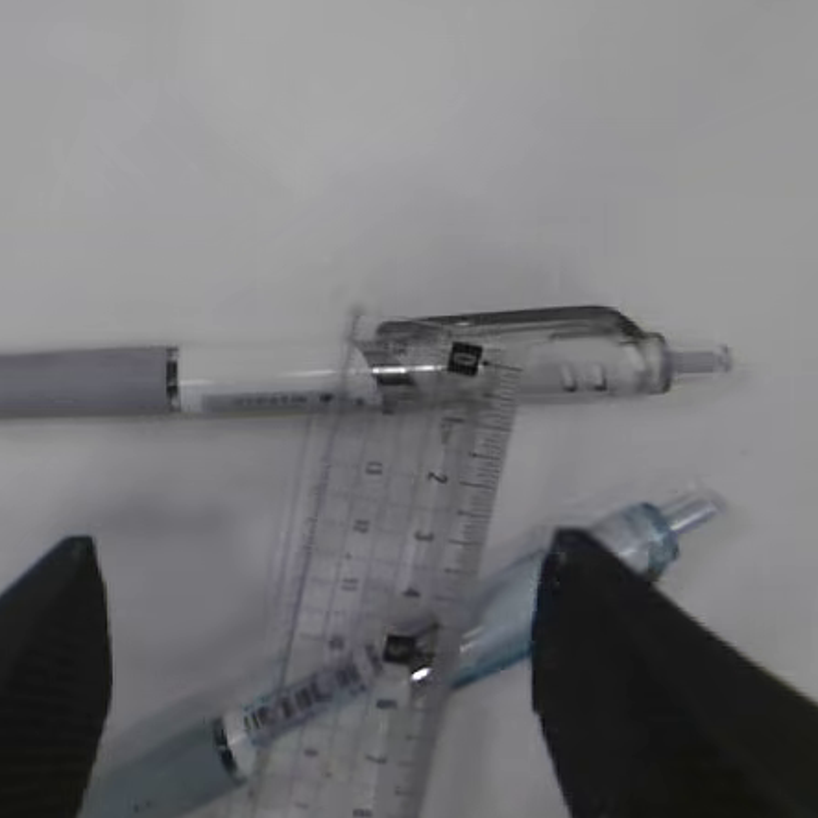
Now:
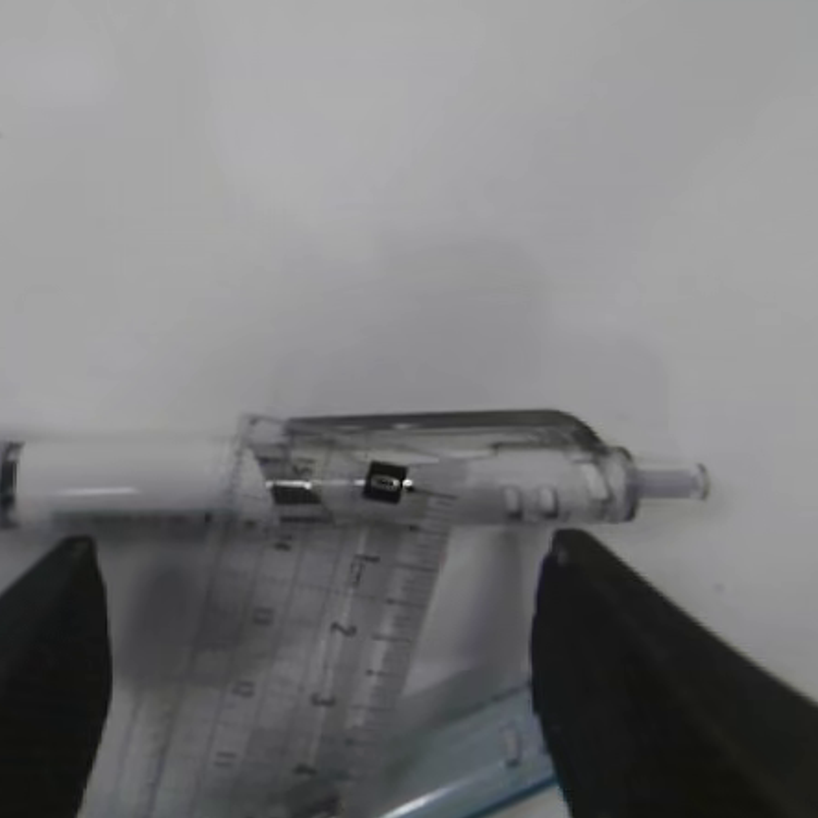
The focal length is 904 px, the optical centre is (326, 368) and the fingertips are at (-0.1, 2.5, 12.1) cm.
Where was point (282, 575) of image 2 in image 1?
[387, 436]
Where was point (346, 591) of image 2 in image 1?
[438, 447]
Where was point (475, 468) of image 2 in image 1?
[536, 351]
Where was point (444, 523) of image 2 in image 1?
[512, 392]
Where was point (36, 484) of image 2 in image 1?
[191, 378]
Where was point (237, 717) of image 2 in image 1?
[357, 549]
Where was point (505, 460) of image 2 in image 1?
[560, 345]
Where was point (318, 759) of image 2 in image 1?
[422, 584]
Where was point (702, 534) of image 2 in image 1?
[727, 403]
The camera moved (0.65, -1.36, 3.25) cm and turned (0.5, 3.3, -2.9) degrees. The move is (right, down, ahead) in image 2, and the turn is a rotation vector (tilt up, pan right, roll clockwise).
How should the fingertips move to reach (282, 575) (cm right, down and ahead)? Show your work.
In image 1: (387, 436)
Lens distortion: small
Corrected for the turn = (387, 436) rotated by (-0.5, -3.3, 2.9) degrees = (331, 445)
Disparity in y = 445 − 575 = -130 px
Pixels from centre = 445 − 368 = 77 px
Depth = (focal length × move down − pixels from centre × move ahead) / disparity = (904 × (-1.36) − 77 × 3.25) / (-130) = (-1229.44 − 250.25) / (-130) = -1479.69 / (-130) = 11.4 cm
Right of the camera = (x − centre x) × depth / focal length = (282 − 326) × 11.4 / 904 = -0.6 cm
Down from the camera = (y − centre y) × depth / focal length = (575 − 368) × 11.4 / 904 = 2.6 cm
From the fingertips = (right, down, depth) − fingertips = (-0.6, 2.6, 11.4) − (-0.1, 2.5, 12.1) = (-0.5, 0.1, -0.7) cm
Between the fingers? yes
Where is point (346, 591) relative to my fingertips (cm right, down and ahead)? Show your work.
In image 1: (438, 447)
Lens distortion: small
Corrected for the turn = (438, 447) rotated by (-0.5, -3.3, 2.9) degrees = (381, 459)
Disparity in y = 459 − 591 = -132 px
Pixels from centre = 459 − 368 = 91 px
Depth = (focal length × move down − pixels from centre × move ahead) / disparity = (904 × (-1.36) − 91 × 3.25) / (-132) = (-1229.44 − 295.75) / (-132) = -1525.19 / (-132) = 11.6 cm
Right of the camera = (x − centre x) × depth / focal length = (346 − 326) × 11.6 / 904 = 0.3 cm
Down from the camera = (y − centre y) × depth / focal length = (591 − 368) × 11.6 / 904 = 2.9 cm
From the fingertips = (right, down, depth) − fingertips = (0.3, 2.9, 11.6) − (-0.1, 2.5, 12.1) = (0.4, 0.4, -0.5) cm
Between the fingers? yes
